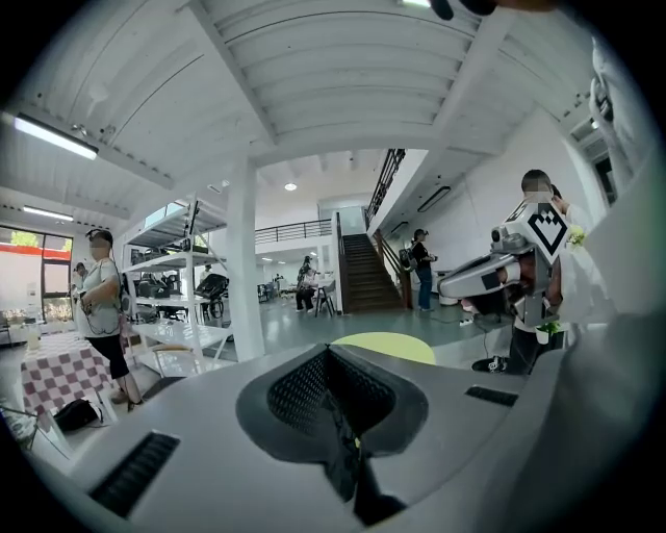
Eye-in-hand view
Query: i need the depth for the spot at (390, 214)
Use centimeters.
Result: 389.8 centimeters
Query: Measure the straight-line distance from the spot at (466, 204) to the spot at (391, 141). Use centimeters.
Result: 222.8 centimeters
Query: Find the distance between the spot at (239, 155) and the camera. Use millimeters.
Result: 1502 millimeters
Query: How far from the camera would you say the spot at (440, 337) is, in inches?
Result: 62.5 inches
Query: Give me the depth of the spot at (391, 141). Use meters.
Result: 1.433 meters
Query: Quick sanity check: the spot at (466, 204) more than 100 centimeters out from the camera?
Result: Yes
